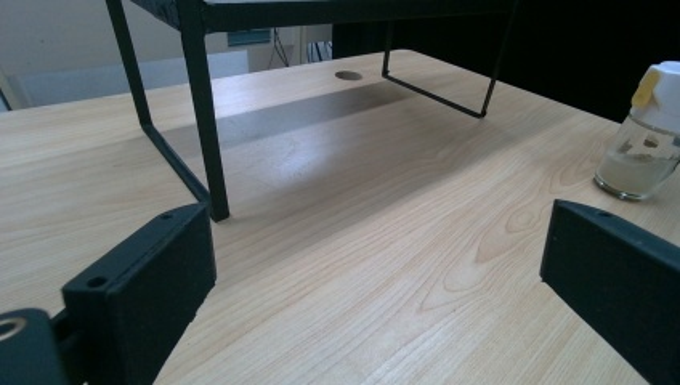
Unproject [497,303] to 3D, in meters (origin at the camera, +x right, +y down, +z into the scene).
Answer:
(0.136, 0.096, 0.299)

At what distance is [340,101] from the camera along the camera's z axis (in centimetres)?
65.4

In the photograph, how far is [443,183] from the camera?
0.45m

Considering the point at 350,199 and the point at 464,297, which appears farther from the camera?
the point at 350,199

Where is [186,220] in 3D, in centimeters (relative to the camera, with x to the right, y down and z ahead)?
(-3.6, 0.6, 8.2)

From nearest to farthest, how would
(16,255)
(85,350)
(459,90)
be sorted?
(85,350)
(16,255)
(459,90)

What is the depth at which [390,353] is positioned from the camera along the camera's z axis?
0.25 metres

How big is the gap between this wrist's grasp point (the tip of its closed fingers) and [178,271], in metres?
0.06

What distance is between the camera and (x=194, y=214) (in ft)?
0.28

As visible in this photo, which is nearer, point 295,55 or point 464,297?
point 464,297

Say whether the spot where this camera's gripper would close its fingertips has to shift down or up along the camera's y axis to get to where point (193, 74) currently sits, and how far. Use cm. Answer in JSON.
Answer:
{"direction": "up", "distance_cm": 9.7}

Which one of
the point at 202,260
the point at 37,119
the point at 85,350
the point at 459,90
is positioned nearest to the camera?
the point at 85,350

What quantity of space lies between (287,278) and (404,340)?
0.11 metres

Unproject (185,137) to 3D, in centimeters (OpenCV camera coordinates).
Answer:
(-22.0, -7.9, 49.2)

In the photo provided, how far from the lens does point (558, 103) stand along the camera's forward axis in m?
0.75

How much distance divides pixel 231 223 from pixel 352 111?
345 mm

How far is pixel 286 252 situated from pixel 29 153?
360 mm

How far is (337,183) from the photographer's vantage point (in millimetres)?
430

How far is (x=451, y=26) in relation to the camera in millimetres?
1141

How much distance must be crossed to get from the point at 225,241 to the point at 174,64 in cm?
186.1

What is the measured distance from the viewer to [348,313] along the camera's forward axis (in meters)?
0.28

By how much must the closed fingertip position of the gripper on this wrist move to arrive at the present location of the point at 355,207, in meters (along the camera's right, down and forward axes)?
(0.007, 0.009, 0.280)

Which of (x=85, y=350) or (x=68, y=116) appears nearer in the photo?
(x=85, y=350)

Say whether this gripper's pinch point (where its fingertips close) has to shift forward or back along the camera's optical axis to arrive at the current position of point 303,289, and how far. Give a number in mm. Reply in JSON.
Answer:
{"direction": "forward", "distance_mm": 181}

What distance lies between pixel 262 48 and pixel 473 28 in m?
1.21

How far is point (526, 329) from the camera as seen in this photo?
28.0cm

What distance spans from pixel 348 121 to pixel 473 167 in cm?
21.5
